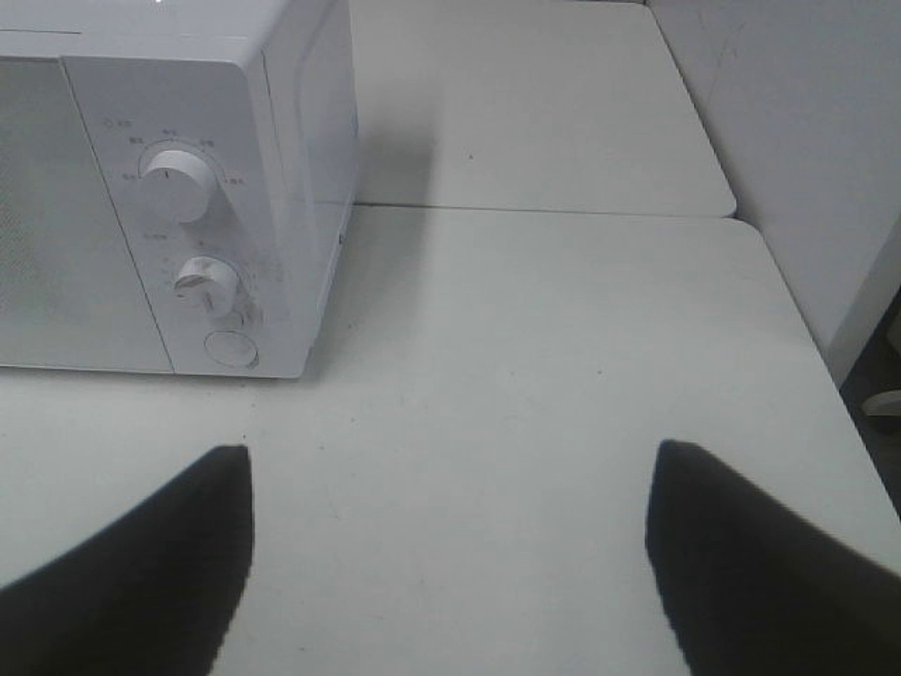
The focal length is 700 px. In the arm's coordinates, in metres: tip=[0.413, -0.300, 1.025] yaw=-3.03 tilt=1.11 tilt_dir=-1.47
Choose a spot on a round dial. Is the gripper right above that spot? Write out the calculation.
Round dial: at (179, 183)
Spot straight below the gripper: below the image
Error right in the image ≈ -0.135 m
Error up in the image ≈ 0.250 m
Image right, in the arm's axes = (cos(yaw), sin(yaw)) = (cos(-3.03), sin(-3.03)) = (-0.994, -0.111)
Image up, in the arm's axes = (-sin(yaw), cos(yaw)) = (0.111, -0.994)
Move = error right · image right + error up · image up = -0.135 · (-0.994, -0.111) + 0.250 · (0.111, -0.994) = (0.162, -0.234) m
Target = tip + move = (0.413, -0.300) + (0.162, -0.234) = (0.575, -0.534) m
Length of the move = √(0.162² + (-0.234)²) = 0.285 m
Lined up (within 0.02 m)? 0.285 ≥ 0.02, so no
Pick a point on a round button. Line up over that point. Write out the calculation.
Round button: at (230, 348)
Spot straight below the gripper: below the image
Error right in the image ≈ -0.137 m
Error up in the image ≈ 0.257 m
Image right, in the arm's axes = (cos(yaw), sin(yaw)) = (cos(-3.03), sin(-3.03)) = (-0.994, -0.111)
Image up, in the arm's axes = (-sin(yaw), cos(yaw)) = (0.111, -0.994)
Move = error right · image right + error up · image up = -0.137 · (-0.994, -0.111) + 0.257 · (0.111, -0.994) = (0.165, -0.240) m
Target = tip + move = (0.413, -0.300) + (0.165, -0.240) = (0.578, -0.540) m
Length of the move = √(0.165² + (-0.240)²) = 0.291 m
Lined up to begin with (within 0.02 m)? 0.291 ≥ 0.02, so no
